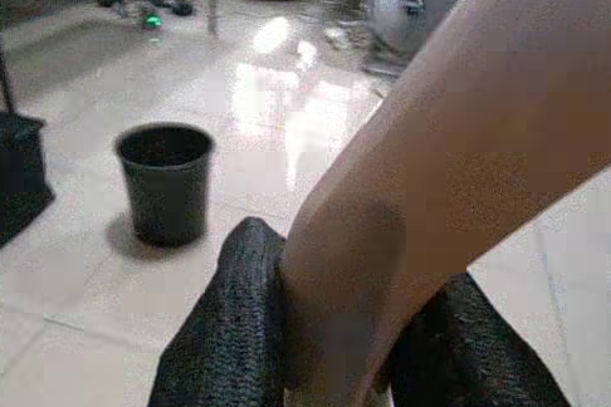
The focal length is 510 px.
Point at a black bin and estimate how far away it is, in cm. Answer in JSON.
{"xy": [180, 175], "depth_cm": 108.5}
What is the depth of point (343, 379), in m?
0.08
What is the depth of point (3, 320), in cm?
100.0
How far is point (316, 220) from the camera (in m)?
0.07
